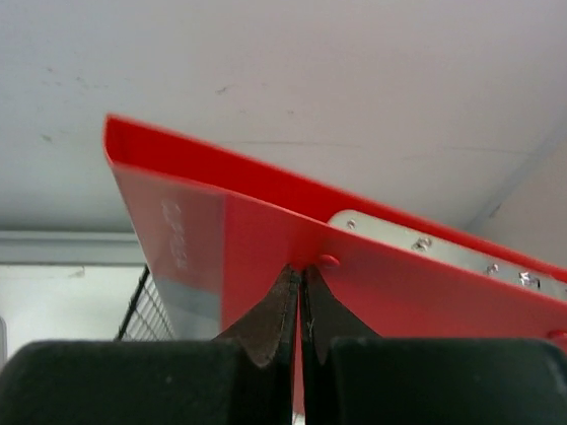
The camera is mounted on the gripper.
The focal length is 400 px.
### Of the point at (156, 149) and the point at (550, 108), which has the smaller depth? Reply in plain English.
the point at (156, 149)

### How much distance lies between the point at (550, 108) and the point at (61, 201), point to point? Reply in plain English.
Roughly 51.7 cm.

### Tell me if the point at (439, 111) is farther away than the point at (140, 159).
yes

### From the camera's viewpoint, is the point at (383, 280) closer in than the point at (23, 278)?
yes

### is the point at (61, 201) further away than 20 cm from cam
yes

